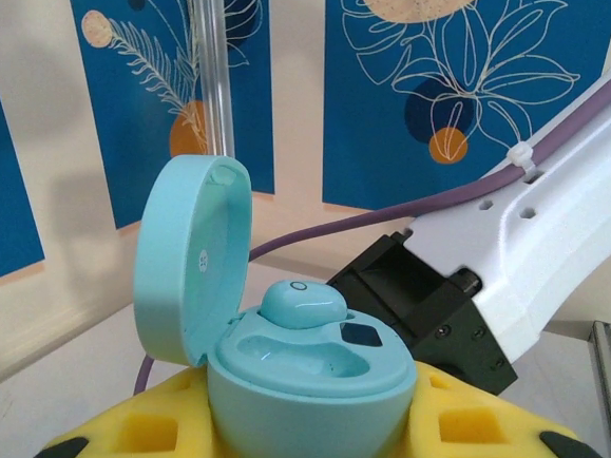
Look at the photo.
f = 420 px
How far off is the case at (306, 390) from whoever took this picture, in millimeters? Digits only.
61
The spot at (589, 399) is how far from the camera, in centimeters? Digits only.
50.6
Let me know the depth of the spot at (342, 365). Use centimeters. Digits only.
7.6
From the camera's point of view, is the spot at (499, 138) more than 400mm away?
yes
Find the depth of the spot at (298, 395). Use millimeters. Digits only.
61
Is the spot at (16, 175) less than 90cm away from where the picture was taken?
yes
